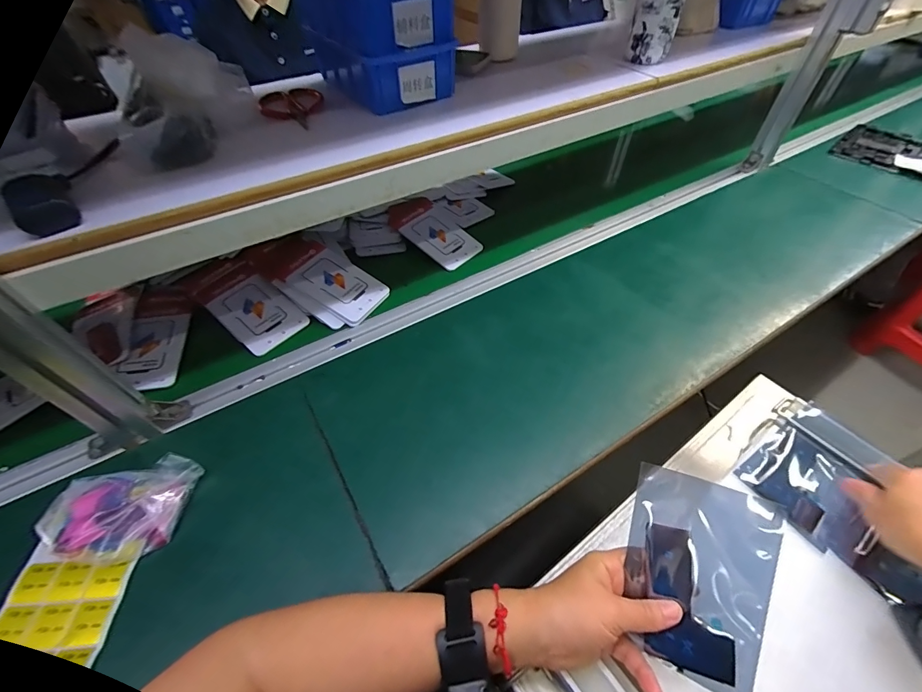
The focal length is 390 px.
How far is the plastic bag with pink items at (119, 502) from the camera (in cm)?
38.9
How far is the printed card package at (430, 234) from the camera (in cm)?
68.6
